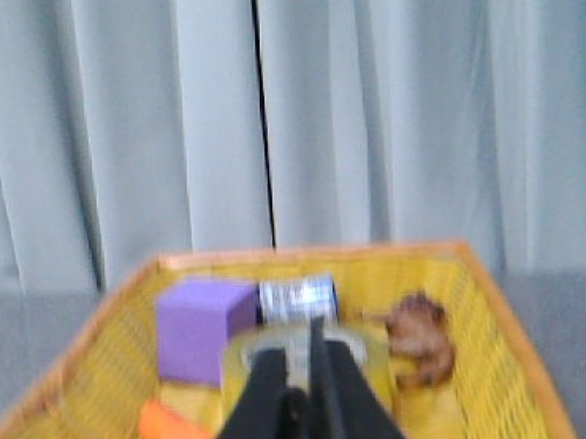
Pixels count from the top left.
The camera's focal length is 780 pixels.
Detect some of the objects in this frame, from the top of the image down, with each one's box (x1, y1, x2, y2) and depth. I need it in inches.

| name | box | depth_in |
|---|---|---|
| purple box | [155, 277, 258, 387] | 22.2 |
| brown plush toy | [374, 292, 455, 388] | 23.3 |

